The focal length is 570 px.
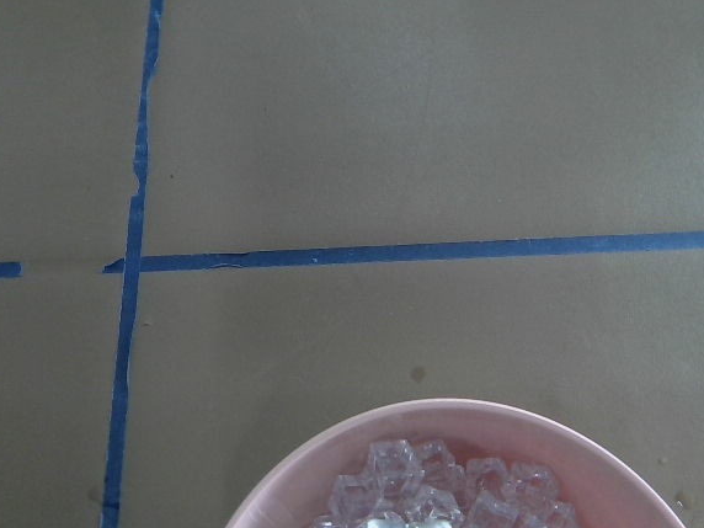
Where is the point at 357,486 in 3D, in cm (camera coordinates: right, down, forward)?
(0.3, 10.5, 26.6)

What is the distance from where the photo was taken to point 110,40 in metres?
0.400

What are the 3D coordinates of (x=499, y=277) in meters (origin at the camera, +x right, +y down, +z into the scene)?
(0.087, 0.008, 0.334)

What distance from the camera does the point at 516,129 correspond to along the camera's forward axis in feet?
1.171

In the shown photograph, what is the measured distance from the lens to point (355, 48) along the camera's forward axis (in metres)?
0.381

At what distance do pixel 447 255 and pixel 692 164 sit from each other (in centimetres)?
15.9

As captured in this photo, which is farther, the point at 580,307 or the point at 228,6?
the point at 228,6

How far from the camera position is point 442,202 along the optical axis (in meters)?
0.349

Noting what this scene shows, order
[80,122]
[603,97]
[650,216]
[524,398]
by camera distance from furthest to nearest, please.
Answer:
[80,122]
[603,97]
[650,216]
[524,398]

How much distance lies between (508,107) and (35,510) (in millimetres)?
369

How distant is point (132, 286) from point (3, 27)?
22.4 cm

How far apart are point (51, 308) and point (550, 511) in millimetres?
304

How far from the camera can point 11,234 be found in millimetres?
367

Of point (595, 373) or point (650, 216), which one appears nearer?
point (595, 373)

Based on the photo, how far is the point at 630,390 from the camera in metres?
0.312

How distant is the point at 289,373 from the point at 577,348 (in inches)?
6.49

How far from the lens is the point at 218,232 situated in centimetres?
35.6

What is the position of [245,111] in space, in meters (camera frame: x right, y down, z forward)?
(-0.070, -0.100, 0.376)

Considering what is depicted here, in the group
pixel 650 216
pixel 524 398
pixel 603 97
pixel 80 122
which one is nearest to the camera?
pixel 524 398

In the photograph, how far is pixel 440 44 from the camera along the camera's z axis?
0.377 metres

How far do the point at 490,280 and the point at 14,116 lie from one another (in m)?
0.335

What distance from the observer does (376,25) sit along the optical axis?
1.263 feet

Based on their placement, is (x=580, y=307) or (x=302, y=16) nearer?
(x=580, y=307)
